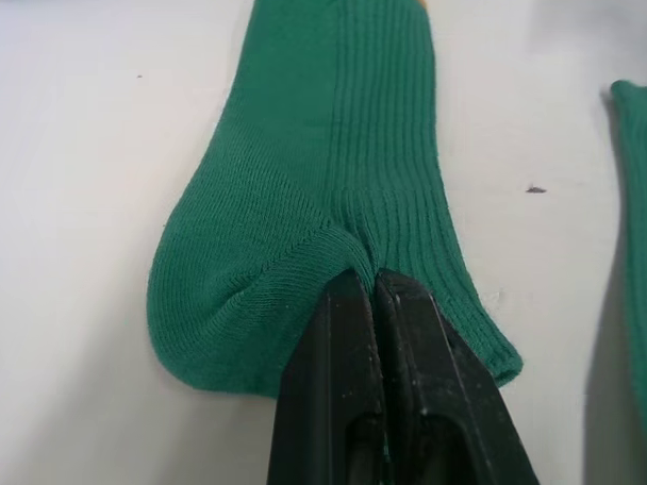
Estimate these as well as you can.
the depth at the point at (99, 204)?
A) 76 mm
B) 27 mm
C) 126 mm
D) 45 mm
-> C
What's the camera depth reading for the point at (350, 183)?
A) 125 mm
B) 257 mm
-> A
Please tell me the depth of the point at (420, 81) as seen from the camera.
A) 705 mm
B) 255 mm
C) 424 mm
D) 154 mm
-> D
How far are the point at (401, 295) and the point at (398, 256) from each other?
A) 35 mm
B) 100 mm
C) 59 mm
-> A
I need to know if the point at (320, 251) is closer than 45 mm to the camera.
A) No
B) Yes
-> A
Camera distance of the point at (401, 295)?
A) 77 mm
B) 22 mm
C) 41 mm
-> A
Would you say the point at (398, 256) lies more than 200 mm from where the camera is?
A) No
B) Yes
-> A
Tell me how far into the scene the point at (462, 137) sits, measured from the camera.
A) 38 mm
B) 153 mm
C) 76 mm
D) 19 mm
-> B
